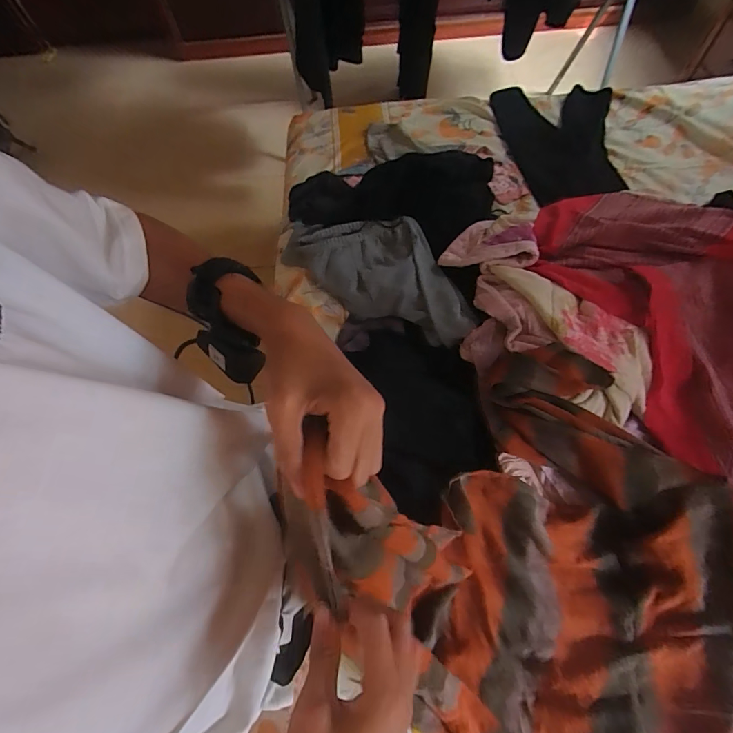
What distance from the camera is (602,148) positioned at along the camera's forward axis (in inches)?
50.88

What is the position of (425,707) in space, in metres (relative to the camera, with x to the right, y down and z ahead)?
(0.089, 0.514, 0.600)

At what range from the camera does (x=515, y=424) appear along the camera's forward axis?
2.563 feet

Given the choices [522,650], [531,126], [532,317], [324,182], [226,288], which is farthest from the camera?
[531,126]

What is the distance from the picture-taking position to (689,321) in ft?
2.65

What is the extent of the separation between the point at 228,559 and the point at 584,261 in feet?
3.12

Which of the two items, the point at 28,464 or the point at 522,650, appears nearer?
the point at 28,464

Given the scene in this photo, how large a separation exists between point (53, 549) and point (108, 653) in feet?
0.21

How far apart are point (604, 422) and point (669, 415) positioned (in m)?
0.16

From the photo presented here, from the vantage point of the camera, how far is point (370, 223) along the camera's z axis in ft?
3.49

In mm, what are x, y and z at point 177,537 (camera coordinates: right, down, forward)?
(-125, 113, 263)

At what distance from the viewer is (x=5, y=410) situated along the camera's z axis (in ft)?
0.56

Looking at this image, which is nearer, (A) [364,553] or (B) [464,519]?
(A) [364,553]

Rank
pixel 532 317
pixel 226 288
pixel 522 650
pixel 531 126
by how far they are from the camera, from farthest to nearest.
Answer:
pixel 531 126
pixel 532 317
pixel 522 650
pixel 226 288

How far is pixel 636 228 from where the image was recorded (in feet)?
3.02

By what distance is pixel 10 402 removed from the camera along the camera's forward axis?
0.567 feet

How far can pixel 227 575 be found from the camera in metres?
0.32

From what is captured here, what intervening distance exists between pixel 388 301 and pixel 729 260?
2.409 ft

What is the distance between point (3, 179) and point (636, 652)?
0.96 metres

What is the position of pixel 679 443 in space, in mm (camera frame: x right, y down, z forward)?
(620, 152, 788)

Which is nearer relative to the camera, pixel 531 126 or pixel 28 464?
pixel 28 464

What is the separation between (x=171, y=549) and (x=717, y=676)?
0.85 m

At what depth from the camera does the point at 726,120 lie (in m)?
1.31
